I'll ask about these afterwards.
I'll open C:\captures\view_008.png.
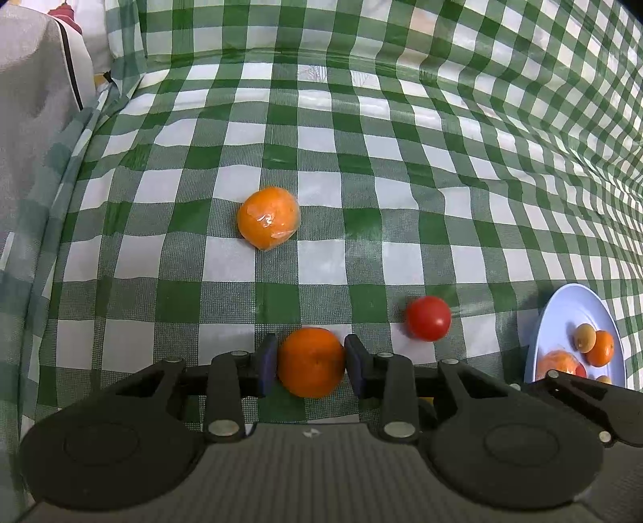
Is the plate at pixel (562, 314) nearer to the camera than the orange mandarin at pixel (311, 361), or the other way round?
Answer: orange mandarin
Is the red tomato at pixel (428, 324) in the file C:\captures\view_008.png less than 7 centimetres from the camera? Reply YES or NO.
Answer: NO
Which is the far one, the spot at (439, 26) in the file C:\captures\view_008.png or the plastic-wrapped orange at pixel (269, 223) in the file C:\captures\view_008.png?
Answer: spot at (439, 26) in the file C:\captures\view_008.png
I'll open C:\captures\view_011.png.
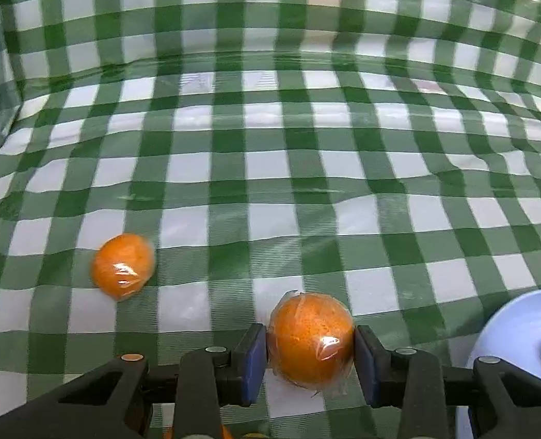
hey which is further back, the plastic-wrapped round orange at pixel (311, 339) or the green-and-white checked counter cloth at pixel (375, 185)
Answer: green-and-white checked counter cloth
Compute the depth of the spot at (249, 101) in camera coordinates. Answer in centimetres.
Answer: 33.8
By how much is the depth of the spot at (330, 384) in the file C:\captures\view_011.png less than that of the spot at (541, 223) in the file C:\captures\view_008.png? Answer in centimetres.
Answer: 12.0
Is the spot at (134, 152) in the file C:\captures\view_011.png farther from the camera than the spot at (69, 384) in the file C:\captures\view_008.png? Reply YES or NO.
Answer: YES
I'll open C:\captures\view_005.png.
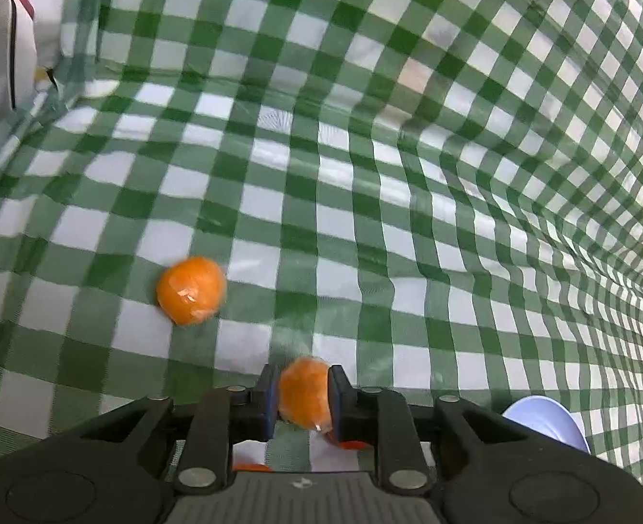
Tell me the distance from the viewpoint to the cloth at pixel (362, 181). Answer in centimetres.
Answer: 32.1
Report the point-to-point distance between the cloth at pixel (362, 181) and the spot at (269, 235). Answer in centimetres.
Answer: 11.7
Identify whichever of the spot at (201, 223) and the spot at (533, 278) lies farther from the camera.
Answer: spot at (533, 278)
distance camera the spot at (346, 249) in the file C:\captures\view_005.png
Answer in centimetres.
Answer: 27.0
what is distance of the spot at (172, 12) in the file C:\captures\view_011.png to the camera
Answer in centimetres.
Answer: 32.2
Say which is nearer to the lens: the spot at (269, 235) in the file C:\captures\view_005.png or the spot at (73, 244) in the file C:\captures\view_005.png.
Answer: spot at (73, 244) in the file C:\captures\view_005.png
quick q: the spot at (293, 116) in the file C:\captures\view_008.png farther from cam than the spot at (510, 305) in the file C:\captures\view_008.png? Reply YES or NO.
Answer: YES
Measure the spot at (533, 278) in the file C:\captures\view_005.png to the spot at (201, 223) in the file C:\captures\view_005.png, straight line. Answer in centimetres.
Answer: 35.6
